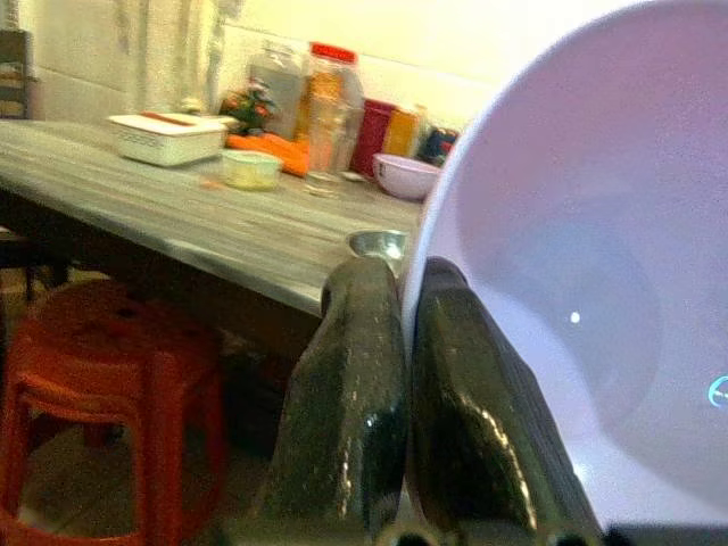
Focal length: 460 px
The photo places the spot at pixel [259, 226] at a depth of 0.552 metres.
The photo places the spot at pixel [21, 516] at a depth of 0.889 metres.
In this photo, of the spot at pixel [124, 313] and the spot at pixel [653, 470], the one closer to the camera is the spot at pixel [653, 470].
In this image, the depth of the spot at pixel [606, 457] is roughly 0.132 metres.
